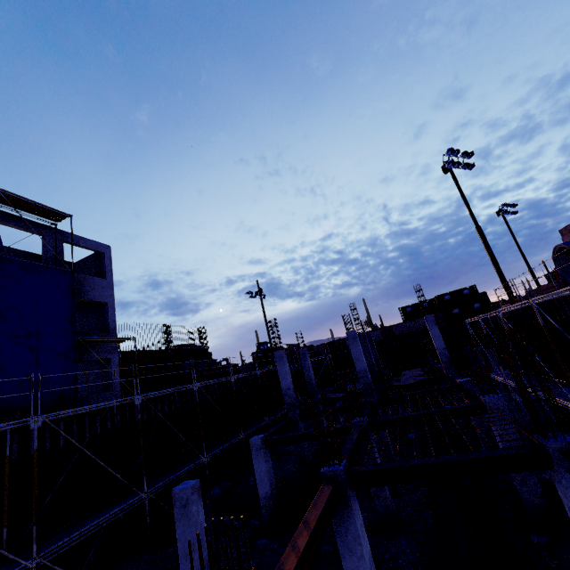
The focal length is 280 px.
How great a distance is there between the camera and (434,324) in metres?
20.3

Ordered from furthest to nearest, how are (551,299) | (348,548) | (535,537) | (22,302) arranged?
1. (22,302)
2. (551,299)
3. (535,537)
4. (348,548)

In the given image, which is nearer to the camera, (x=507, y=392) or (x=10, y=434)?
(x=10, y=434)

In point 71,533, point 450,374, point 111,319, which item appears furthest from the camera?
point 111,319

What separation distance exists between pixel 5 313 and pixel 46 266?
10.9ft

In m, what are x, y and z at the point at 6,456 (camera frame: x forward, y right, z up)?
(9.59, -9.37, -5.77)

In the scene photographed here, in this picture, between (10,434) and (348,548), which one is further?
(10,434)

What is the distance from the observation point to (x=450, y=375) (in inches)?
738

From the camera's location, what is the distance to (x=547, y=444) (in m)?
5.91

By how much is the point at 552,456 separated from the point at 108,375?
75.1 ft

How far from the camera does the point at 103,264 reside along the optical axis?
2156cm

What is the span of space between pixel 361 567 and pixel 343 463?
6.97ft

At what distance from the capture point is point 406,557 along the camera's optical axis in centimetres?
936

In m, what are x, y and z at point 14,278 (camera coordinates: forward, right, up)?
(14.35, -13.61, 0.34)

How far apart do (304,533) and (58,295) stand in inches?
687

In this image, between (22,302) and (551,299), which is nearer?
(551,299)

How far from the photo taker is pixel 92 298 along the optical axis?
64.5 ft

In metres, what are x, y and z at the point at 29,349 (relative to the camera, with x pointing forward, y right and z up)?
(13.99, -12.53, -3.17)

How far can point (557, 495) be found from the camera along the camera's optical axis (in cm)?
980

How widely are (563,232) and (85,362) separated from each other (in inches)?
1273

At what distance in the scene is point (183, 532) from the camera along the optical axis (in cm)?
858

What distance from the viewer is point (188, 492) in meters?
8.80

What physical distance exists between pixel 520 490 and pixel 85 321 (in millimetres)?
26507
